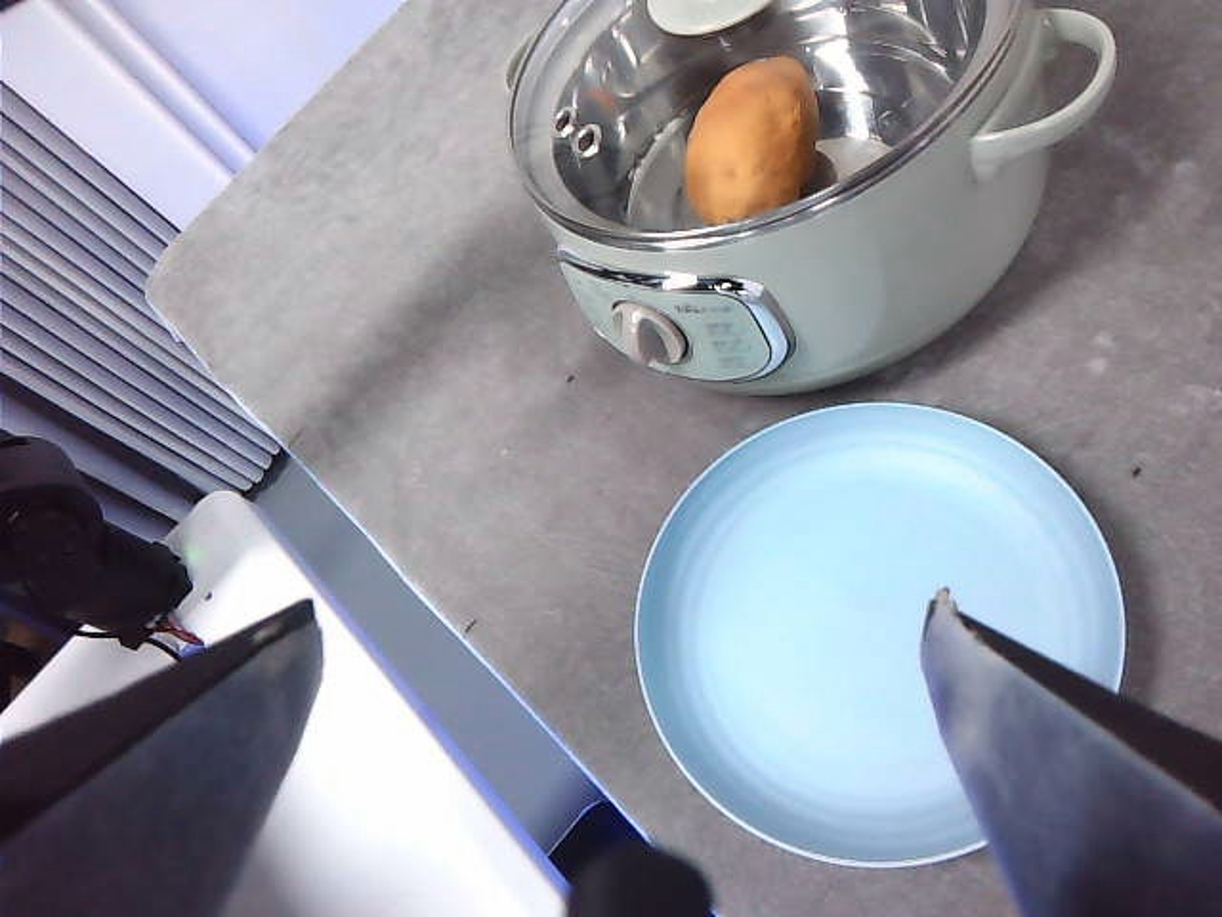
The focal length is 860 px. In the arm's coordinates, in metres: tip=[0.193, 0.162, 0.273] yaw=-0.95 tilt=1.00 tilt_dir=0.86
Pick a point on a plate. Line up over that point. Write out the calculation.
Plate: pixel (877, 631)
Spot straight below the gripper: (846, 865)
Gap right in the image ≈ 0.026 m
Gap up in the image ≈ 0.092 m
Image right, in the arm's axes = (cos(yaw), sin(yaw)) = (cos(-0.95), sin(-0.95)) = (0.582, -0.813)
Image up, in the arm's axes = (-sin(yaw), cos(yaw)) = (0.813, 0.582)
Move = gap right * image right + gap up * image up = 0.026 * (0.582, -0.813) + 0.092 * (0.813, 0.582) = (0.090, 0.032) m
Target = tip + move = (0.193, 0.162) + (0.090, 0.032) = (0.283, 0.194) m
Length of the move = sqrt(0.090^2 + 0.032^2) = 0.096 m
Lined up to begin with (within 0.02 m)? 0.096 >= 0.02, so no
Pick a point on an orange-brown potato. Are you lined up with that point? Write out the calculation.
Orange-brown potato: pixel (749, 138)
Spot straight below the gripper: (846, 865)
Gap right in the image ≈ 0.009 m, ignoring height (the point only appears left of the landing spot because of the viewpoint)
Gap up in the image ≈ 0.301 m
Image right, in the arm's axes = (cos(yaw), sin(yaw)) = (cos(-0.95), sin(-0.95)) = (0.582, -0.813)
Image up, in the arm's axes = (-sin(yaw), cos(yaw)) = (0.813, 0.582)
Move = gap right * image right + gap up * image up = 0.009 * (0.582, -0.813) + 0.301 * (0.813, 0.582) = (0.250, 0.168) m
Target = tip + move = (0.193, 0.162) + (0.250, 0.168) = (0.443, 0.330) m
Length of the move = sqrt(0.250^2 + 0.168^2) = 0.301 m
Lined up (within 0.02 m)? 0.301 >= 0.02, so no
